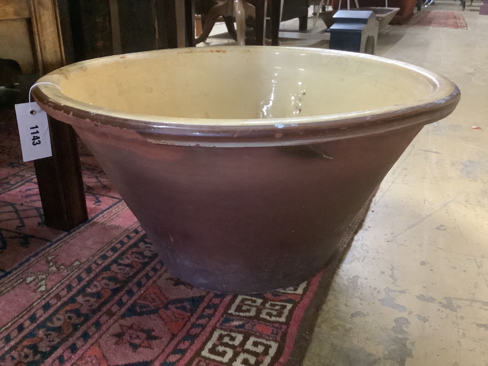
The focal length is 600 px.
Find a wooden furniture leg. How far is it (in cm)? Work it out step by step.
Pixel: (61, 180)
Endpoints: (58, 121), (64, 230)
Size in the image = √((64 - 58)² + (230 - 121)²) = 109 px
True size ≈ 15.8 cm
Distance = focal length · true size / size in the image = 600 · 15.8 / 109 = 87.0 cm
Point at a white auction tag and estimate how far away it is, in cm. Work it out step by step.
Pixel: (33, 131)
Endpoints: (27, 103), (38, 158)
Size in the image = √((38 - 27)² + (158 - 103)²) = 56 px
True size ≈ 7.0 cm
Distance = focal length · true size / size in the image = 600 · 7.0 / 56 = 75.0 cm
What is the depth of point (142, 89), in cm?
82.1
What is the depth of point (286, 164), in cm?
57.6
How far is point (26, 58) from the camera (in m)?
0.786
